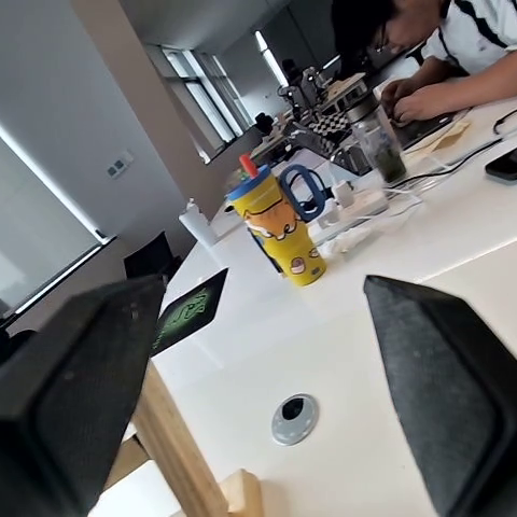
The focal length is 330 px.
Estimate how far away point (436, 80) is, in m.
1.030
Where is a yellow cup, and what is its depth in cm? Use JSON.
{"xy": [265, 205], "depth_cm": 52.0}
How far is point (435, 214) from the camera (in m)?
0.515
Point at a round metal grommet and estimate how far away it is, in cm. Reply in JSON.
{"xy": [294, 420], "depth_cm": 35.1}
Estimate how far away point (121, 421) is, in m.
0.077
